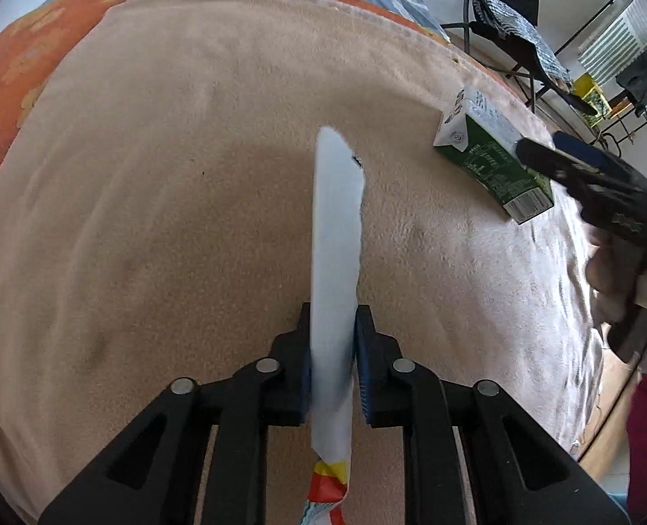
Work out how far point (x=469, y=343) is from the beige blanket seen at (x=152, y=228). Answer in centimeters. Reply in plain English. -> I get 18 cm.
So how far away from us is point (x=492, y=125) in this picture, in centimeters? Reply in plain English. -> That's 15 cm.
